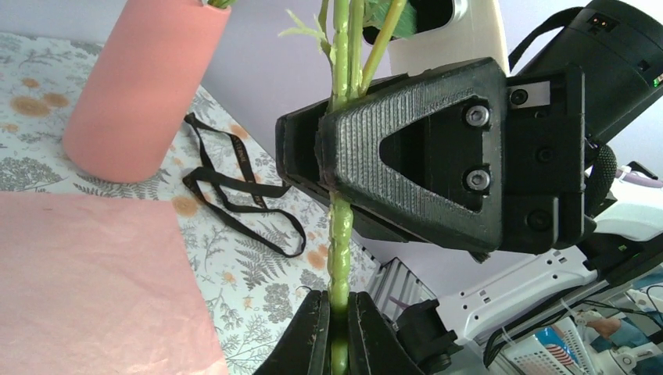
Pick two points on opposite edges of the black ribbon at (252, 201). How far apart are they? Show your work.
Actual size ≈ 26.3 cm
Edge pixels: (199, 150), (303, 249)
Apparent size = √((303 − 199)² + (249 − 150)²) = 144 px
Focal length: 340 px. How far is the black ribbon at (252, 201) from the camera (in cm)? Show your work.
Depth = focal length × actual size / apparent size = 340 × 26.3 / 144 = 62.1 cm
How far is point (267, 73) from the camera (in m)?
0.802
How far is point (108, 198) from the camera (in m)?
0.438
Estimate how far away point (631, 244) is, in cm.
38.5
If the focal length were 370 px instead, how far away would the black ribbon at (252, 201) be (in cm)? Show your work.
Depth = focal length × actual size / apparent size = 370 × 26.3 / 144 = 67.6 cm
